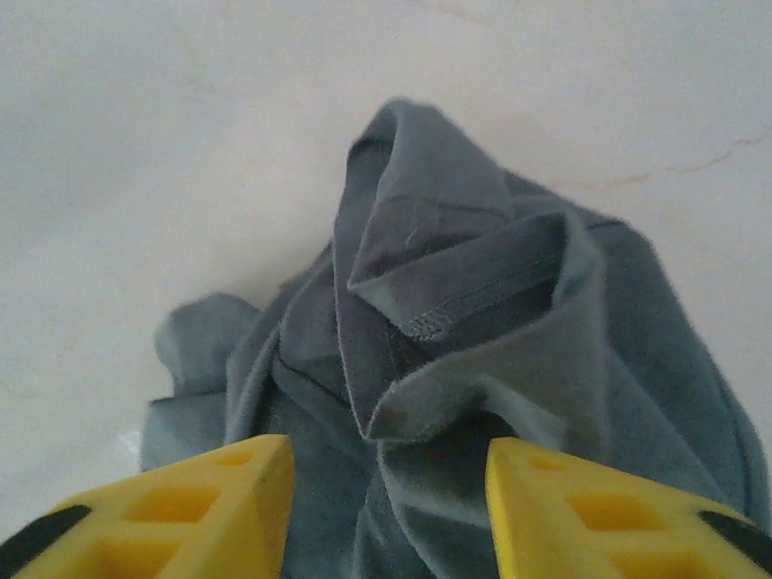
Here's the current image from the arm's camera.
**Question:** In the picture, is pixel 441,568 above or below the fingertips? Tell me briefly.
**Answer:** In the picture, pixel 441,568 is below the fingertips.

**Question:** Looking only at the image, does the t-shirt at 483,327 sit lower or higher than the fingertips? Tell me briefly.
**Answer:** The t-shirt at 483,327 is higher in the image.

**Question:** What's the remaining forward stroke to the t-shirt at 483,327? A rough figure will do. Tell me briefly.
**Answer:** 41 mm in the pointing direction.

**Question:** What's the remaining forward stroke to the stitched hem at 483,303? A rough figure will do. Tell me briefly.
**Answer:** 44 mm in the pointing direction.

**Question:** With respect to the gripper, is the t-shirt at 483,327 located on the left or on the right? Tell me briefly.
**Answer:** Looks like right.

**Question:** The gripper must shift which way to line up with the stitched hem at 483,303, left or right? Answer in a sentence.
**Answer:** It's right for the stitched hem at 483,303.

